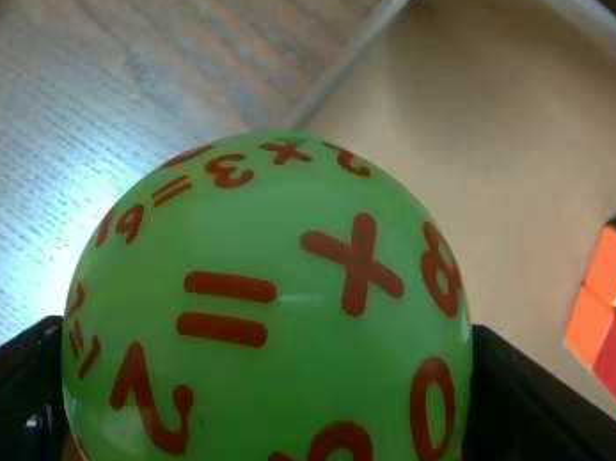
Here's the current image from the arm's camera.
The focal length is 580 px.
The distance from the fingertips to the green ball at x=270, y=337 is 3 centimeters.
